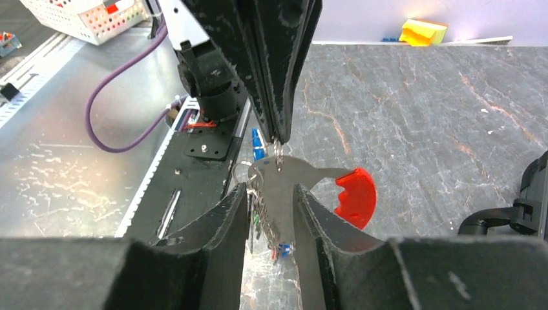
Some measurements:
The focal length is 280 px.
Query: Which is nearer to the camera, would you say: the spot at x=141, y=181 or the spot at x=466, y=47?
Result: The spot at x=141, y=181.
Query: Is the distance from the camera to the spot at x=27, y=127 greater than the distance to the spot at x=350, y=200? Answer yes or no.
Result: Yes.
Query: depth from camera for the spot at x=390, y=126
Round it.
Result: Approximately 44 cm.
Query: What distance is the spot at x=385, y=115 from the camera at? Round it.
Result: Approximately 46 cm.
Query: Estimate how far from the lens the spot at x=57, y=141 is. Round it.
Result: Approximately 49 cm.
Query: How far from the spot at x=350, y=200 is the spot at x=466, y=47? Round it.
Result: Approximately 54 cm.
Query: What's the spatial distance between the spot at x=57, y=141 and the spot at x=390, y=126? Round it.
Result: Approximately 57 cm.
